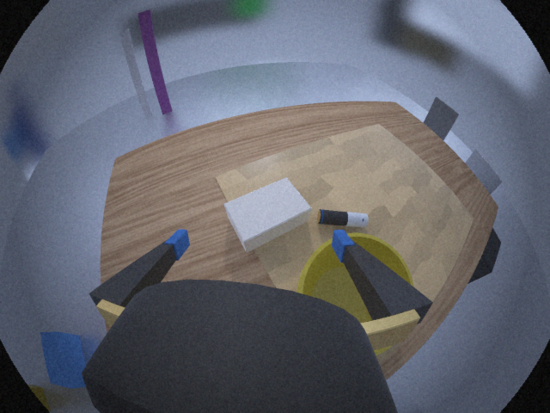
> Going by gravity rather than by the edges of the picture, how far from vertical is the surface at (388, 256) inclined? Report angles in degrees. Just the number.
6
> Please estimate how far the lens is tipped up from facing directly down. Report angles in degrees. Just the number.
34
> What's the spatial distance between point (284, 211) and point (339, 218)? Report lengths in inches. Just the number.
2.8
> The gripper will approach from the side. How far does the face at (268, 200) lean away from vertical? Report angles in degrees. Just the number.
90
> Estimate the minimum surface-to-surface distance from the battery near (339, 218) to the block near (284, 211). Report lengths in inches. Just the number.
0.5
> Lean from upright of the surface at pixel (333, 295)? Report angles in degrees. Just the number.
90
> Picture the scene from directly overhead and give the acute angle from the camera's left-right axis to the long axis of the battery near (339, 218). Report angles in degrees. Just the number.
5
